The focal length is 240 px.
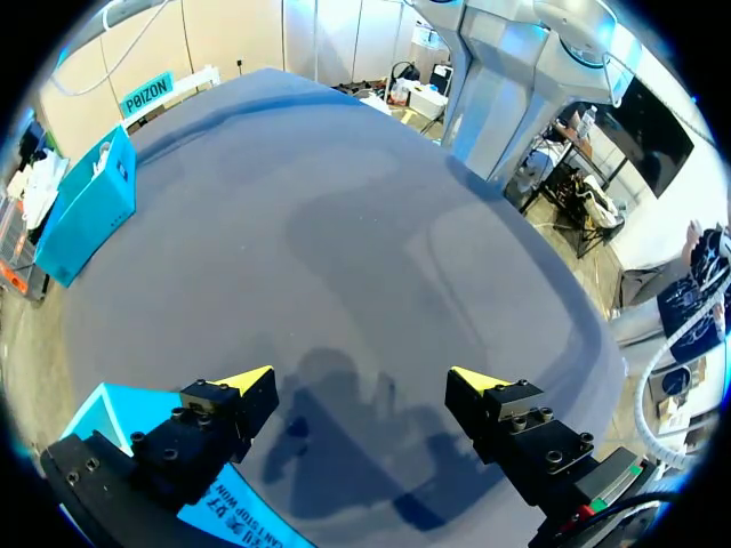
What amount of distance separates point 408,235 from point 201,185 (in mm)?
398

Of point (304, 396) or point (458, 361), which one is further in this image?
point (458, 361)

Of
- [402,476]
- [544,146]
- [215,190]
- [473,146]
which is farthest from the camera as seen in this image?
[544,146]

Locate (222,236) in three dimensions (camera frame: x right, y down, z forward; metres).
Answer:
(-0.216, -0.065, 0.321)

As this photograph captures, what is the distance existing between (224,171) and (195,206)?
0.093m

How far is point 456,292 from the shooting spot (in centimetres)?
31.7

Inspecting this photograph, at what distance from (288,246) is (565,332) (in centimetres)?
48.1

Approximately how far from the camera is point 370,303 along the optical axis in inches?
11.82

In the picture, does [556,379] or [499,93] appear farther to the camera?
[499,93]

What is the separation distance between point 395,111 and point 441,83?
2.112 feet

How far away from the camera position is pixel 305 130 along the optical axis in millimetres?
455

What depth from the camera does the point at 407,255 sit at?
335 mm

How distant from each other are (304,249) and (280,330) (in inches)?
4.56

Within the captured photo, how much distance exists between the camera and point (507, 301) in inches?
12.55

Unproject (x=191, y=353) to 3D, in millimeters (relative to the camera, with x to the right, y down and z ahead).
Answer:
(-223, 96, 245)

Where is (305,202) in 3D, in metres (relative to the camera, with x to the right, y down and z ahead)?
(-0.091, -0.121, 0.361)

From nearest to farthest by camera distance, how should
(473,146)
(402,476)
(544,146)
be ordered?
(402,476) < (473,146) < (544,146)

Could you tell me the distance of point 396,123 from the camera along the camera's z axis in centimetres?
50.0

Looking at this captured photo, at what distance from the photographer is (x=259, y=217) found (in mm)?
341

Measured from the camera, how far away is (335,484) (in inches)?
7.87

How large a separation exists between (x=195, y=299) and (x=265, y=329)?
118 mm

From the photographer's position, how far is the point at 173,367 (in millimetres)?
231

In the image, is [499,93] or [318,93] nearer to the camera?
[499,93]
